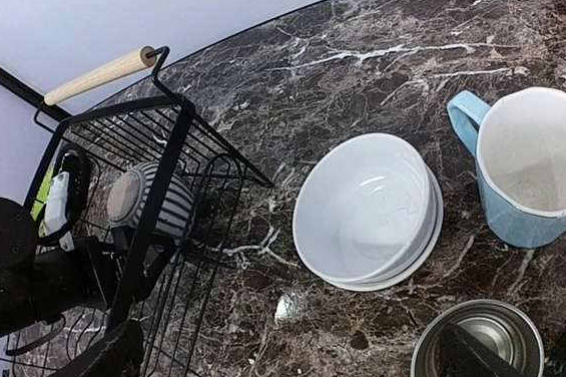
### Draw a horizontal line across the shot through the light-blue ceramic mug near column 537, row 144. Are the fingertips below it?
Yep

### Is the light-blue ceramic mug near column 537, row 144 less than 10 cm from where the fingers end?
Nope

